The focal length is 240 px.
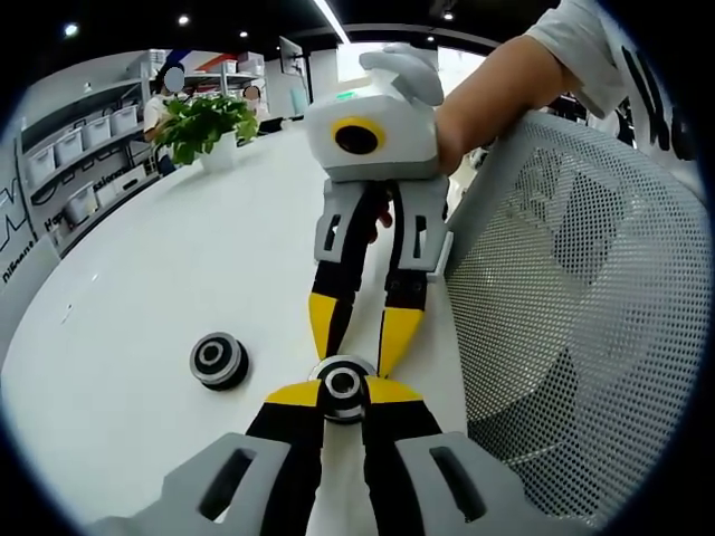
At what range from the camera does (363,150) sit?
0.358 feet

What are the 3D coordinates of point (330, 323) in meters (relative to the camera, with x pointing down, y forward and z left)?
(0.032, 0.150, 0.015)

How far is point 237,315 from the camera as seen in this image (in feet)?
0.622

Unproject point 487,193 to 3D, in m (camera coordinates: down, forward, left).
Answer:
(-0.084, 0.214, -0.142)

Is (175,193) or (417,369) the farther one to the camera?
(175,193)

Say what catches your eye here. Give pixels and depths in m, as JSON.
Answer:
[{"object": "wheel", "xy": [341, 385], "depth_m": 0.125}]

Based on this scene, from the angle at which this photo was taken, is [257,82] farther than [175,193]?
Yes

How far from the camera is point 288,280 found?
0.728 feet

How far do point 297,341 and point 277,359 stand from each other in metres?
0.021

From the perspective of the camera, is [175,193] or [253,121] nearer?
[175,193]

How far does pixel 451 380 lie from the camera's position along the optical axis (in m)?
0.140

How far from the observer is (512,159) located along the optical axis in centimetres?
17.8

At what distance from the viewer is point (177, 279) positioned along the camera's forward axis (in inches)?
9.09

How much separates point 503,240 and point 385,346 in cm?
14.4

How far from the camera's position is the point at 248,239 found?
0.933 ft

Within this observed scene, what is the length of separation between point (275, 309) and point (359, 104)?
0.547 ft

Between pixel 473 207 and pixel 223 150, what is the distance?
2.496 feet

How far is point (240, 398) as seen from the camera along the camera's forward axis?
13.3 cm
